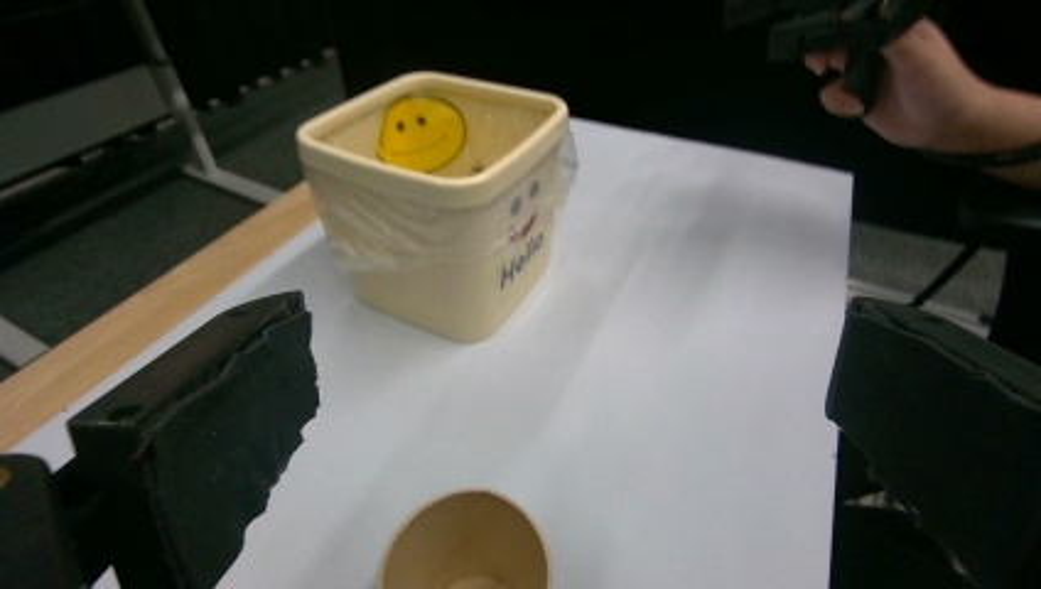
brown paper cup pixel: [462, 546]
